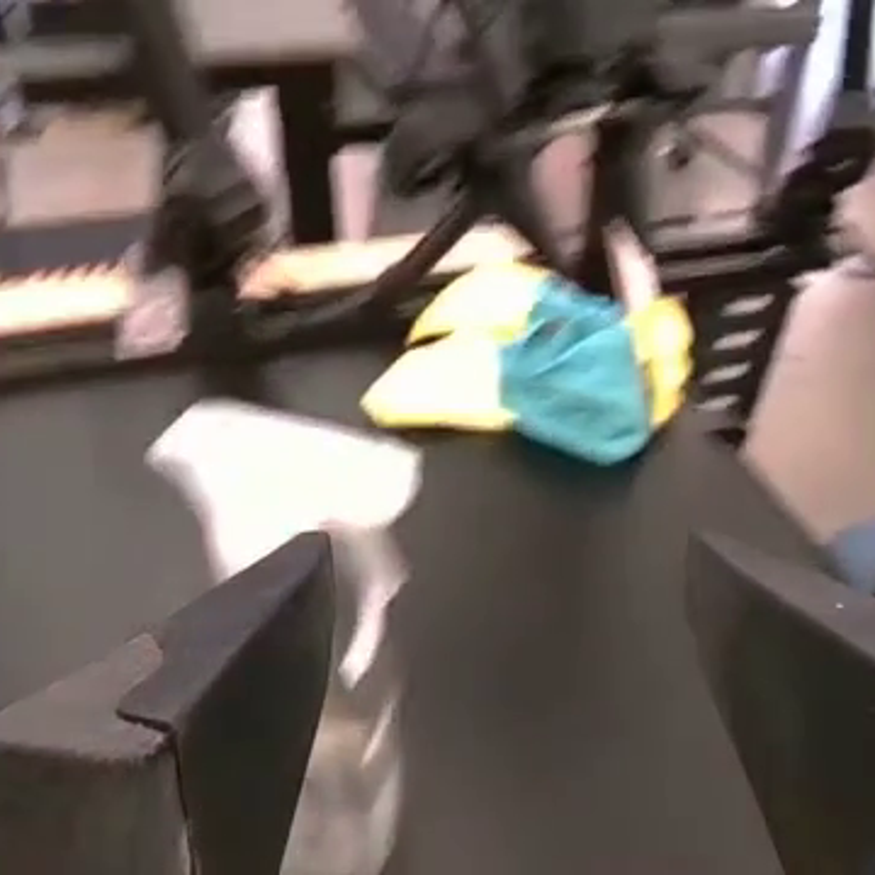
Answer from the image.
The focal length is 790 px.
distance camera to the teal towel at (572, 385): 58.6 cm
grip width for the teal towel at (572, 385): 11.2 cm
